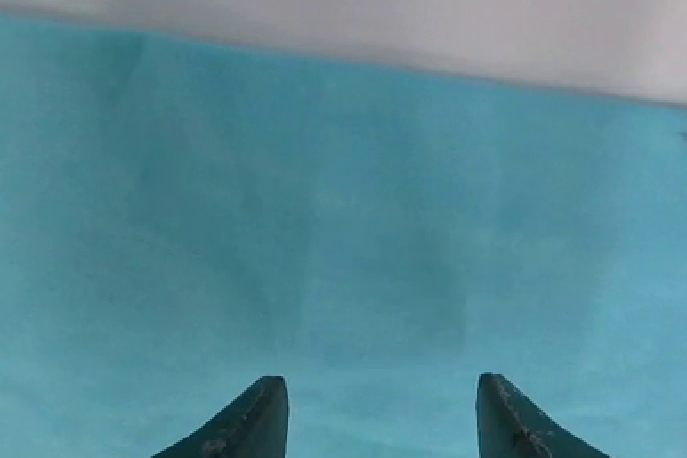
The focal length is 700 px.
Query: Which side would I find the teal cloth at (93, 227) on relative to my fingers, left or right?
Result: left
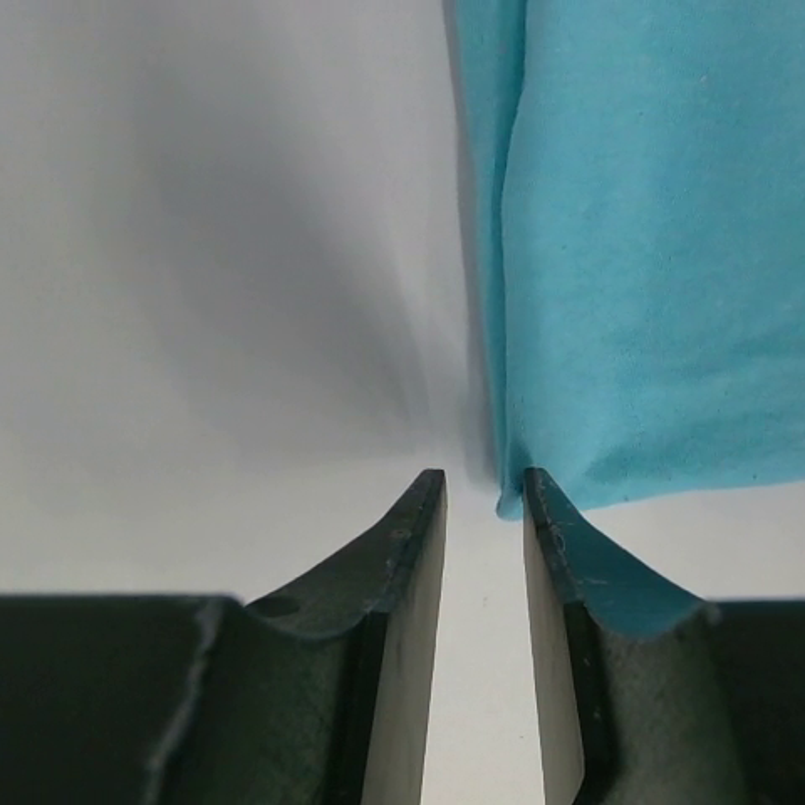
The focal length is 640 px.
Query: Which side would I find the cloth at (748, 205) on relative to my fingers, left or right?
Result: right
